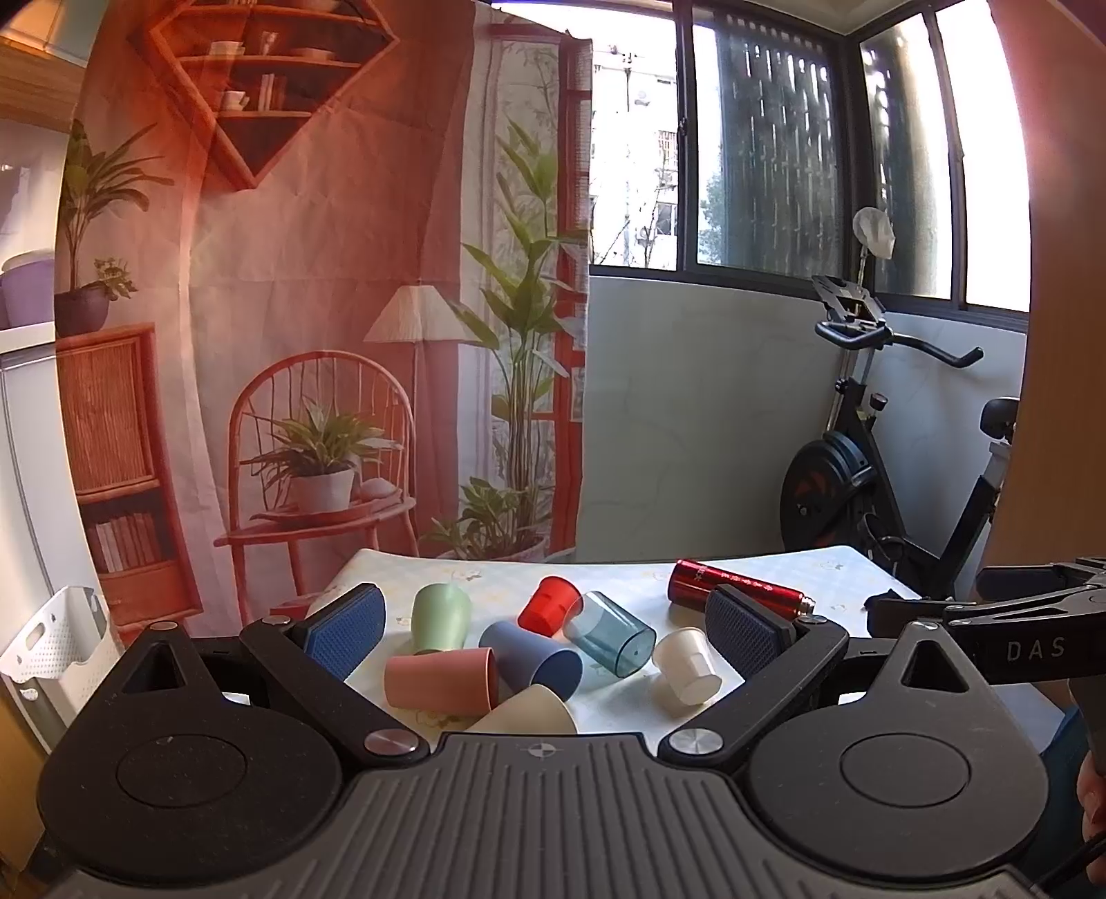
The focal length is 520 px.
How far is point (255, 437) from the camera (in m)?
0.879
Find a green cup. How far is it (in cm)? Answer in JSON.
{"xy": [443, 606], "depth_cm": 56.1}
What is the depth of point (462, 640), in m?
0.545
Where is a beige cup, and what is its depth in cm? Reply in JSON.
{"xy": [536, 713], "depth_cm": 39.8}
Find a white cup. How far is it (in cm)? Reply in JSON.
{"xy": [681, 657], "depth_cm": 49.7}
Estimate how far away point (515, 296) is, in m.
1.164
